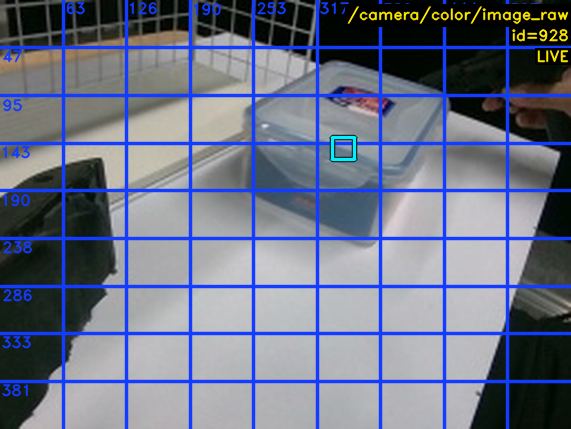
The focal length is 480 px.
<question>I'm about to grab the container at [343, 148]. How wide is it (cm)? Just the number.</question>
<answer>12.6</answer>
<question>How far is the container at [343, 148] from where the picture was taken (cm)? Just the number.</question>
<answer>32.1</answer>
